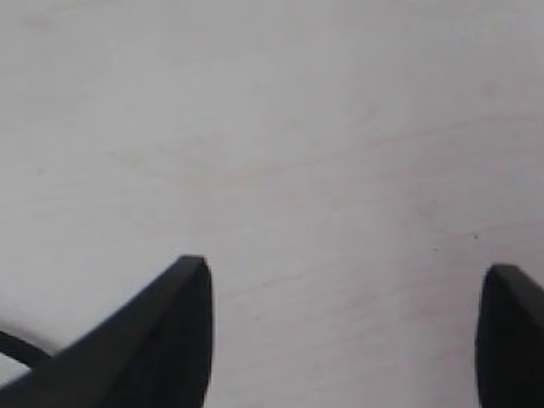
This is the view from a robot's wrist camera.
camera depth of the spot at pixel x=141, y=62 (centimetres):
27.3
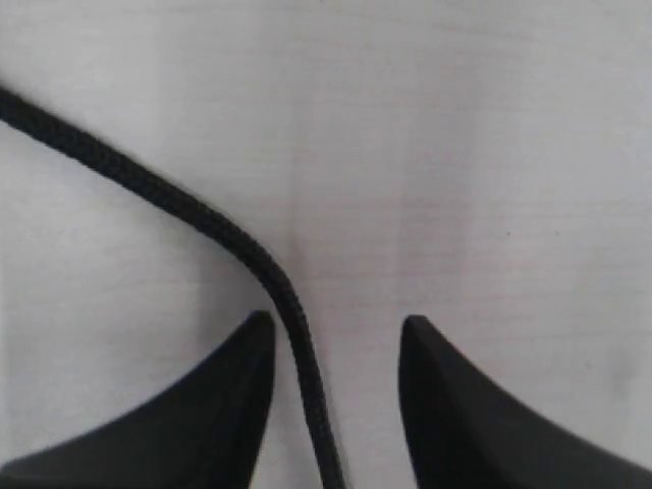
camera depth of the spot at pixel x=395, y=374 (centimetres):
15.0
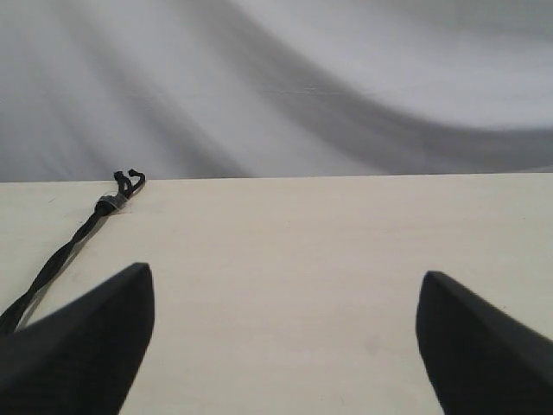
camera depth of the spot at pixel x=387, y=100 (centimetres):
90.4
